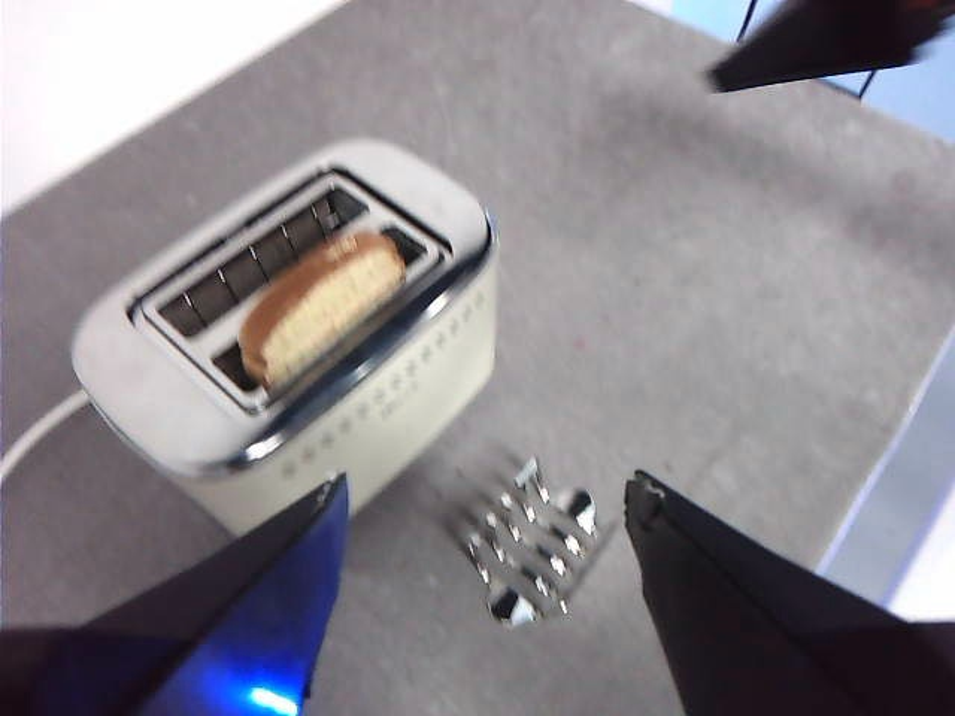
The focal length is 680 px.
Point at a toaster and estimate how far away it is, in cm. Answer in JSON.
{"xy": [346, 406], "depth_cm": 39.0}
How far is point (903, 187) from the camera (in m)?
0.698
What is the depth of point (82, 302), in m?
0.630
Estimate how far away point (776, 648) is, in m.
0.079
